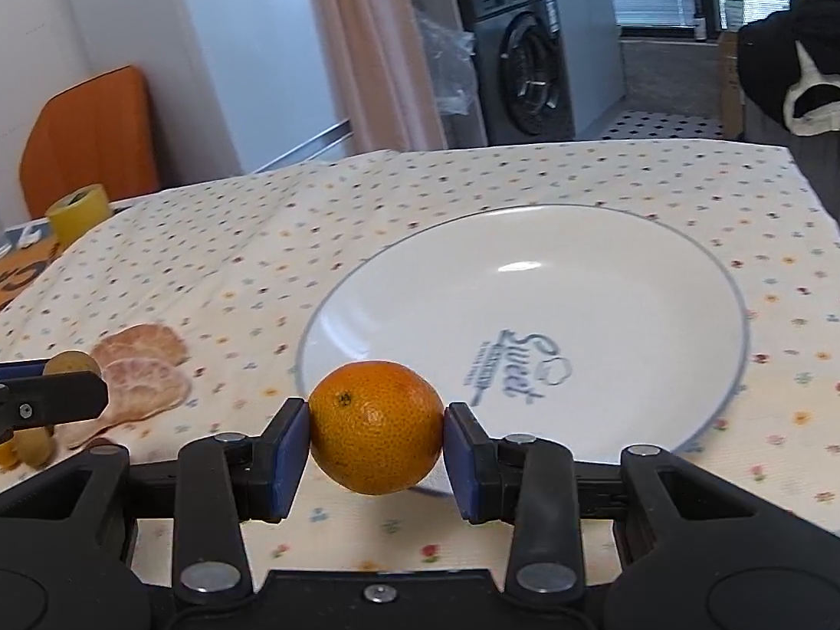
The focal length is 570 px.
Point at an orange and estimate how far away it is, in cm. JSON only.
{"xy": [378, 438], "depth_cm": 13.2}
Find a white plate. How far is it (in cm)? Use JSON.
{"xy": [586, 327], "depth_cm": 27.5}
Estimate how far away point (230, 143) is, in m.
1.090
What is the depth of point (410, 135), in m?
1.363
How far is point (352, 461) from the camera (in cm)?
13.3
